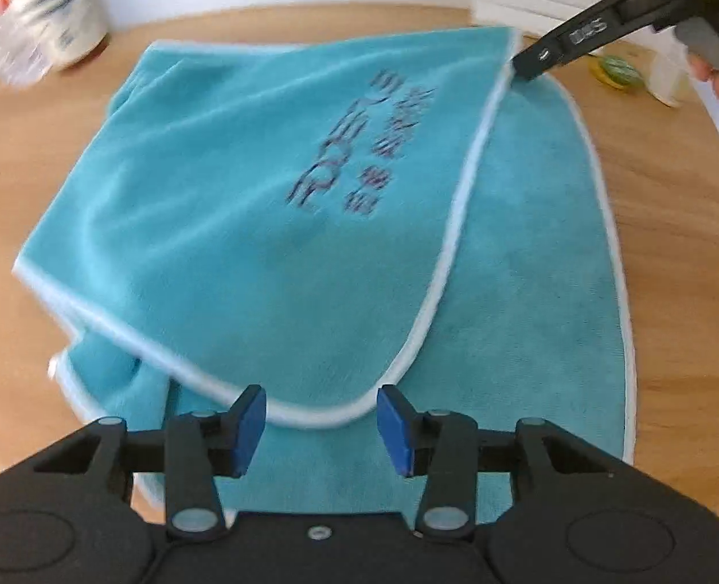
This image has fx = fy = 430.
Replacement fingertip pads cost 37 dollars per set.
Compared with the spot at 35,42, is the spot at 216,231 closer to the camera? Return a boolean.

true

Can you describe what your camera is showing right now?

A teal cloth with white edging lies partly folded in front of my black and blue gripper fingers, while another black tool reaches in at the top right and seems to hold its edge.

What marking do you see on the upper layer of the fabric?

Dark embroidered-looking lettering

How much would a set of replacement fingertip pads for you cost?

A set of replacement fingertip pads costs 37 dollars.

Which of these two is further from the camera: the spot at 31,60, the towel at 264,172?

the spot at 31,60

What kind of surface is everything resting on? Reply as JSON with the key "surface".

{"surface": "light brown wood-look tabletop"}

